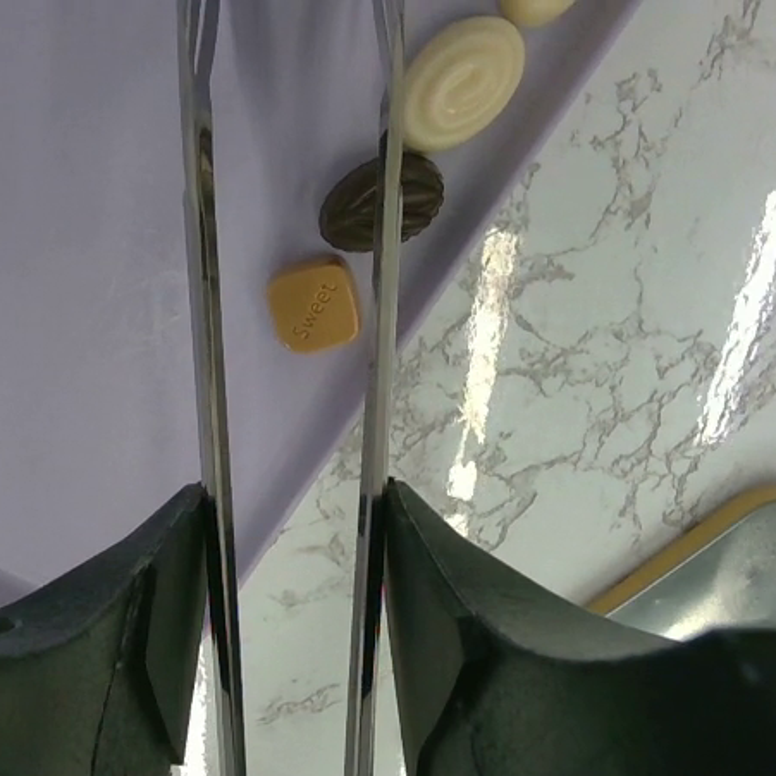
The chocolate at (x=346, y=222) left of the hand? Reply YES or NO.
NO
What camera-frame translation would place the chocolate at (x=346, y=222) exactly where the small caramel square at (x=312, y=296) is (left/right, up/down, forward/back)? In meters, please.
0.009 m to the left, 0.018 m down and 0.013 m forward
